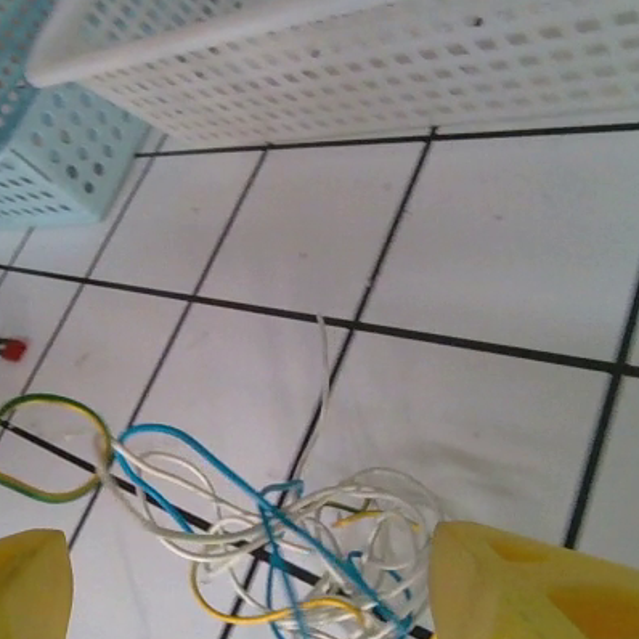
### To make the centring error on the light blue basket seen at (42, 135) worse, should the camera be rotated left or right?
right

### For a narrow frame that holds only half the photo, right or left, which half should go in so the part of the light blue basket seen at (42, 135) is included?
left

